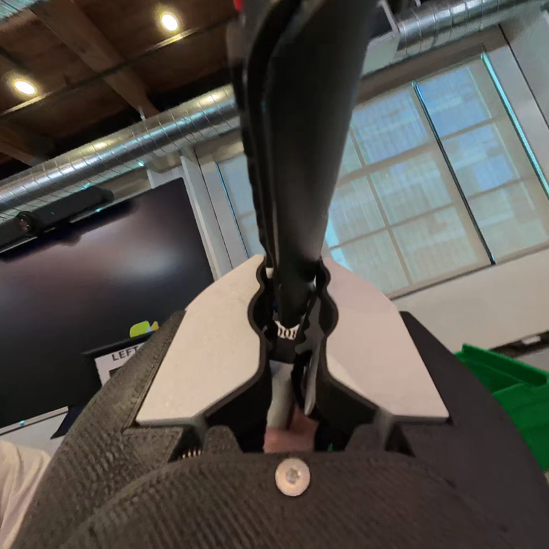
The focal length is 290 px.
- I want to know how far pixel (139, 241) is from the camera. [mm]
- Close to 1627 millimeters.
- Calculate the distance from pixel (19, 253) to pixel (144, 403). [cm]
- Around 220.3 centimeters.
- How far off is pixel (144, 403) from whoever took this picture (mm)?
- That's 69 millimeters.
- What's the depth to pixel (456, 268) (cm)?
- Close to 268.9 centimeters.
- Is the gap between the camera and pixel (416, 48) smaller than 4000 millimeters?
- Yes
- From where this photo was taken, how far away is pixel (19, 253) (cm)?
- Estimated at 176.6 centimeters.
